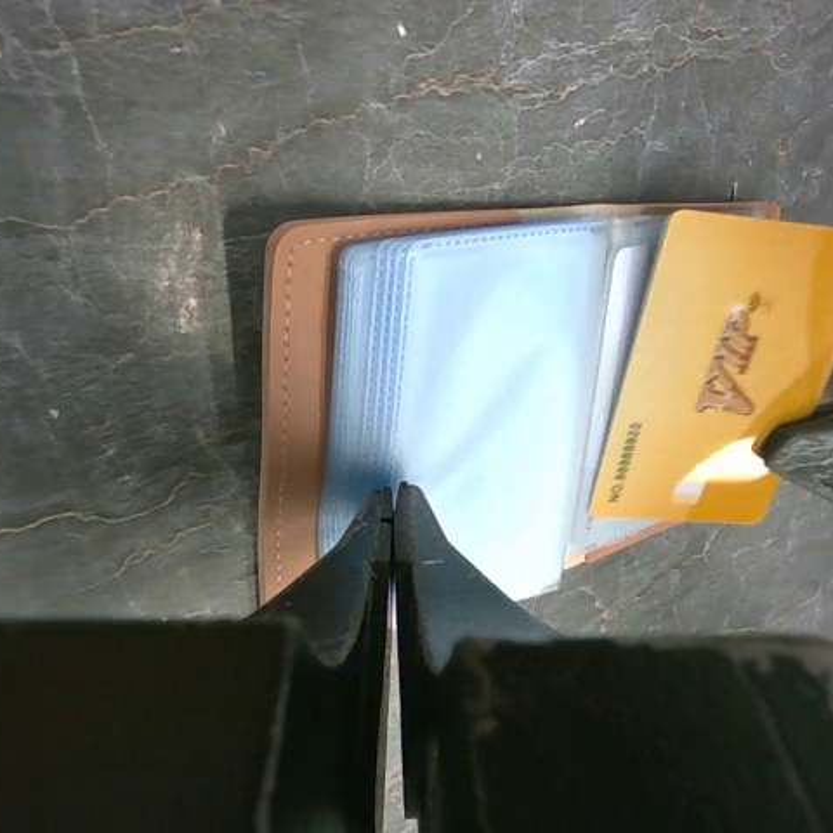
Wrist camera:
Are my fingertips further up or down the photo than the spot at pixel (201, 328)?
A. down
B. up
A
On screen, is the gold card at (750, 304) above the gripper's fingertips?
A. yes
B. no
A
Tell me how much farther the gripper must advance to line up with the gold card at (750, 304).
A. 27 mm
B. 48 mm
B
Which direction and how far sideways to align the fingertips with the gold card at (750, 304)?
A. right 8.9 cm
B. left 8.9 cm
A
